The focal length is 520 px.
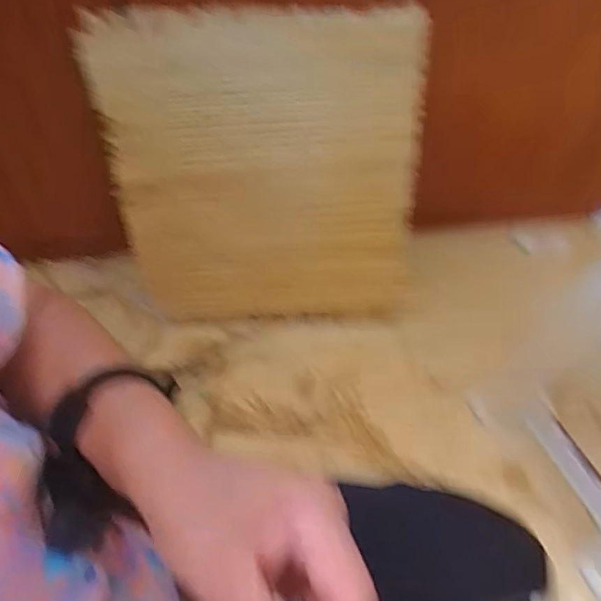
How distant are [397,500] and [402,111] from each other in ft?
1.71

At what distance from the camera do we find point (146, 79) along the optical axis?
2.168 feet

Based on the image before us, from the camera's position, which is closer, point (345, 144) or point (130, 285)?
point (345, 144)

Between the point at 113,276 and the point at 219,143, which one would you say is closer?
the point at 219,143

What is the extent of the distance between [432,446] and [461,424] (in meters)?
0.06

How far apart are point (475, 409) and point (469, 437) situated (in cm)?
4.6

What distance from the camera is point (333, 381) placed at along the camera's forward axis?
2.858 feet

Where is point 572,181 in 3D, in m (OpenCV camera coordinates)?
(0.558, -0.244, 1.063)

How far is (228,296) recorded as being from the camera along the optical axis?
86.2 cm

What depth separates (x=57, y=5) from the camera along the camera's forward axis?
62.4 cm

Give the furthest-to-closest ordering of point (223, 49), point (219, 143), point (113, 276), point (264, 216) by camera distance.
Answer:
point (113, 276)
point (264, 216)
point (219, 143)
point (223, 49)

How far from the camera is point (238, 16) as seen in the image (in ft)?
2.04

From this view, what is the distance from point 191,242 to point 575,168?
770 millimetres

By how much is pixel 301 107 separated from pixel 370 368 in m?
0.42

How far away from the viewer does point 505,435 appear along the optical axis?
2.547 ft

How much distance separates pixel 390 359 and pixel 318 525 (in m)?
0.68

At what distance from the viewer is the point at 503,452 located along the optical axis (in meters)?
0.77

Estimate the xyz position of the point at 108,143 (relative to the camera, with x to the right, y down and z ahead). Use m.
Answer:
(-0.264, -0.215, 0.719)

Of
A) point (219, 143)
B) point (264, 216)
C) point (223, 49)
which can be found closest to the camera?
point (223, 49)

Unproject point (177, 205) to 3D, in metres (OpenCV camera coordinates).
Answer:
(-0.182, -0.141, 0.778)

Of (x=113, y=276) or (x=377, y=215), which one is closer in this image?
(x=377, y=215)

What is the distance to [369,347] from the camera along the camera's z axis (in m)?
0.89

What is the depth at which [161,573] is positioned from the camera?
0.38m
